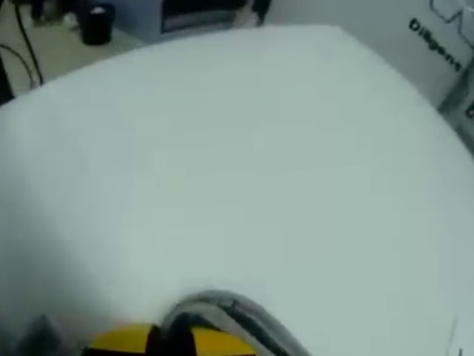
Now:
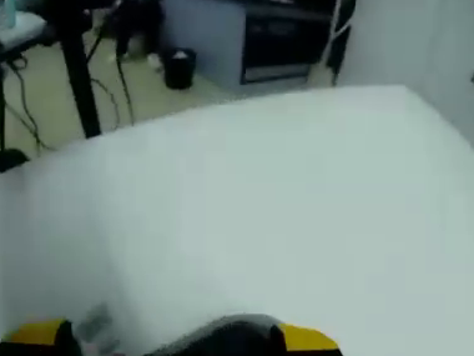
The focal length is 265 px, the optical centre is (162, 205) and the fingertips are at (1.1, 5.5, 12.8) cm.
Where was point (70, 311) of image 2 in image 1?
[12, 319]
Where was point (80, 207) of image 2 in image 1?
out of view
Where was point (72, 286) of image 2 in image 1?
[6, 285]
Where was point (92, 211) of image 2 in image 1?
[8, 191]
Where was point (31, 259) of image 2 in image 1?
out of view
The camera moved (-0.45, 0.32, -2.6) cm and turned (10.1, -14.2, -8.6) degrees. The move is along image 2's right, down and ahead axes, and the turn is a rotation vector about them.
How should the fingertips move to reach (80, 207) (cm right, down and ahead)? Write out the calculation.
In image 1: out of view, so can't triangulate
Depth ≈ 21.2 cm
Right of the camera ≈ -6.8 cm
Down from the camera ≈ 0.2 cm
From the fingertips = (right, down, depth) − fingertips = (-6.8, 0.2, 21.2) − (1.1, 5.5, 12.8) = (-7.9, -5.3, 8.4) cm
Between the fingers? no
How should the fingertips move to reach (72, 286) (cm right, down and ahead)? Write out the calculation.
In image 1: (6, 285)
Lens distortion: large, but it mostly cancels out here
Without the rotation = (6, 285) rotated by (-10.1, 14.2, 8.6) degrees = (66, 308)
Parallax in y = 308 − 286 = 22 px
Pixels from centre = 308 − 205 = 103 px
Depth = (focal length × move down − pixels from centre × move ahead) / parallax = (265 × 0.32 − 103 × (-2.6)) / 22 = (84.8 − (-267.8)) / 22 = 352.6 / 22 = 16.0 cm
Right of the camera ≈ -5.8 cm
Down from the camera ≈ 5.3 cm
From the fingertips = (right, down, depth) − fingertips = (-5.8, 5.3, 16.0) − (1.1, 5.5, 12.8) = (-6.9, -0.2, 3.2) cm
Between the fingers? no
